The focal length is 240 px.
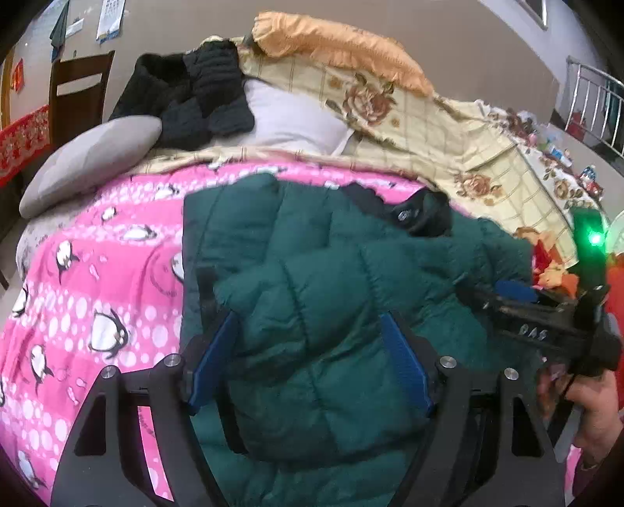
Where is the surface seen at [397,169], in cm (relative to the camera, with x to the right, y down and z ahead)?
(17.8, -17.2, 44.0)

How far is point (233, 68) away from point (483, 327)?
31.59 inches

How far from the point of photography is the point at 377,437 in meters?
0.112

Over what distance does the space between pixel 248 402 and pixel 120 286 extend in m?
0.190

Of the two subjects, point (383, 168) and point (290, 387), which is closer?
point (290, 387)

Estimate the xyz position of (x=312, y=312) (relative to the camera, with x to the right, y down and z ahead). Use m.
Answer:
(0.002, 0.031, 0.129)

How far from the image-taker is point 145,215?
295mm

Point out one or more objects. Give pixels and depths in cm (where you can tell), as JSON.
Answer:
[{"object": "black jacket", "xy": [191, 98], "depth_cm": 49.5}, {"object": "grey cushion", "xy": [90, 160]}, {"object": "white pillow", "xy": [293, 117], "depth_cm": 58.7}, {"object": "wooden chair", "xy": [78, 94]}, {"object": "floral quilt", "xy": [429, 129], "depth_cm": 76.6}, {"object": "pink penguin blanket", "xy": [98, 265]}]

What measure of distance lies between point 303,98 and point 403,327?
2.508ft

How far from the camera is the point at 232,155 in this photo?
42.5 cm

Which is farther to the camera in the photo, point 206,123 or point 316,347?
point 206,123

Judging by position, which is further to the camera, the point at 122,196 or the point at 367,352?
the point at 122,196

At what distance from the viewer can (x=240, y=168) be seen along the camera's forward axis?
0.397 metres

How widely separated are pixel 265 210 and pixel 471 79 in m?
1.423

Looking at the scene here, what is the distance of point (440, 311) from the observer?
15.6cm

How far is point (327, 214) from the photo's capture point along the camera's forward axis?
0.196 meters

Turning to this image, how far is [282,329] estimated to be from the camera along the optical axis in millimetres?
121

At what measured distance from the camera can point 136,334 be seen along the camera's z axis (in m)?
0.177
